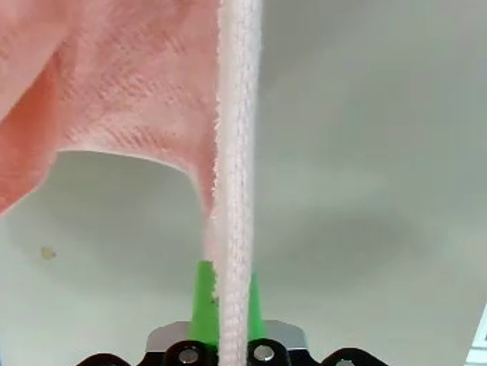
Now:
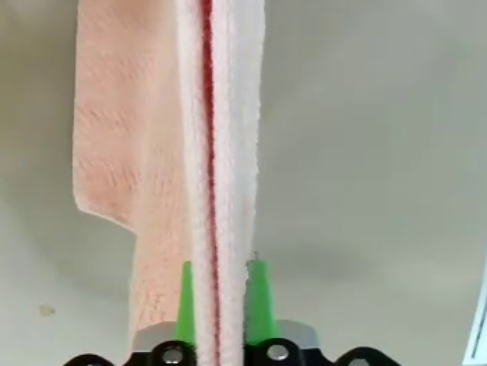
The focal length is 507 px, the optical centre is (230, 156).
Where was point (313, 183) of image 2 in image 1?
[324, 142]
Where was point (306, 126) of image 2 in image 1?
[320, 80]
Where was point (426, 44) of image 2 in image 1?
[455, 1]
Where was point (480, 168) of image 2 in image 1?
out of view
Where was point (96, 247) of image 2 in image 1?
[99, 193]
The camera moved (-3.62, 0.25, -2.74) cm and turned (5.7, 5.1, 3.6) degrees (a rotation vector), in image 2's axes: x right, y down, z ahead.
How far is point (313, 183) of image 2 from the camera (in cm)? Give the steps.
Match in image 1: (324, 142)
Lens distortion: small
Corrected for the turn = (324, 142) rotated by (-5.7, -5.1, -3.6) degrees = (279, 188)
Parallax in x = 279 - 313 = -34 px
Pixels from centre = 279 - 230 = 49 px
Depth = (focal length · move right - pixels from centre · move ahead) / parallax = (507 · (-3.62) - 49 · (-2.74)) / (-34) = (-1835.34 - (-134.26)) / (-34) = -1701.08 / (-34) = 50.0 cm
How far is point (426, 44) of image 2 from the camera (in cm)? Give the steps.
Match in image 1: (455, 1)
Lens distortion: too large to triangulate
Depth by eye ≈ 46.8 cm
